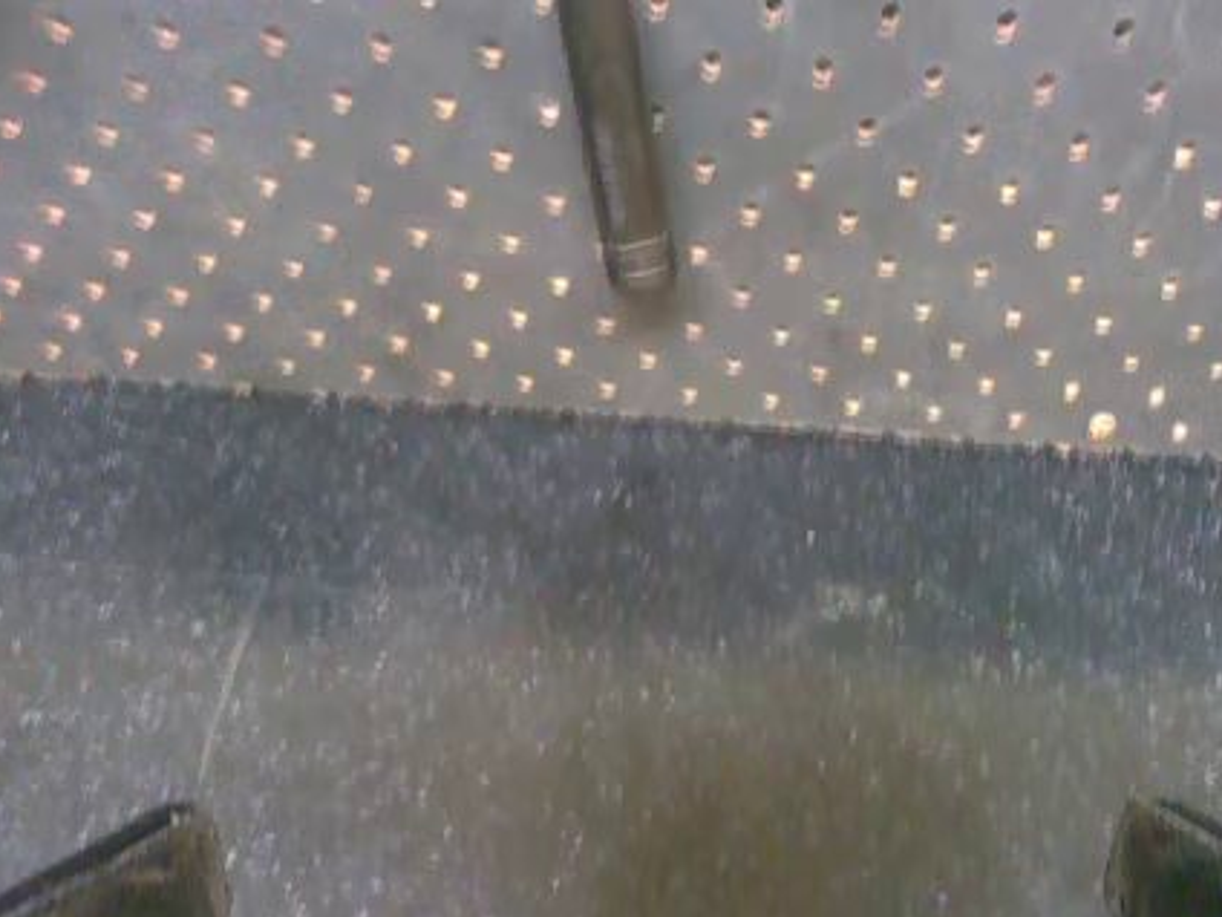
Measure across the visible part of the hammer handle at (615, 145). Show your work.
True size: about 1.8 cm
Opposite edges: (584, 151), (655, 138)
Size in pixels = sqrt((655 - 584)^2 + (151 - 138)^2) = 72 px
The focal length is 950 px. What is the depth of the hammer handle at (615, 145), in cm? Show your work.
Distance from the camera = focal length * true size / size in pixels = 950 * 1.8 / 72 = 23.8 cm
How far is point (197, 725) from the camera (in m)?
0.259
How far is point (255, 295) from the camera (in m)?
0.280
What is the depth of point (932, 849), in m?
0.246
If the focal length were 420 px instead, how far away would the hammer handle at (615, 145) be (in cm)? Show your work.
Distance from the camera = focal length * true size / size in pixels = 420 * 1.8 / 72 = 10.5 cm
